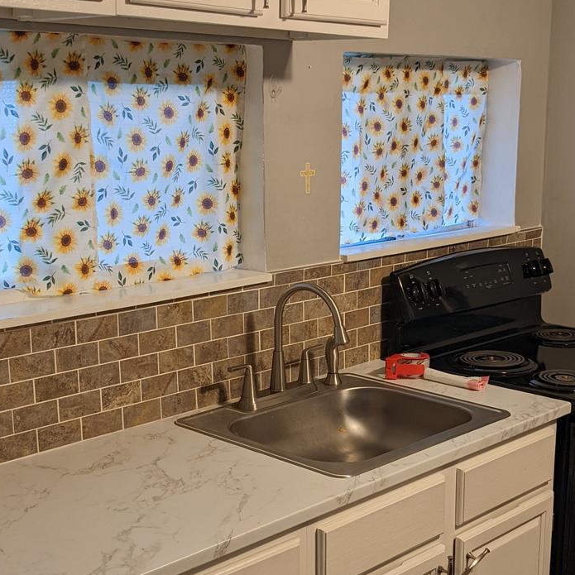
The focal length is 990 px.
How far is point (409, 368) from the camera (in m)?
2.755
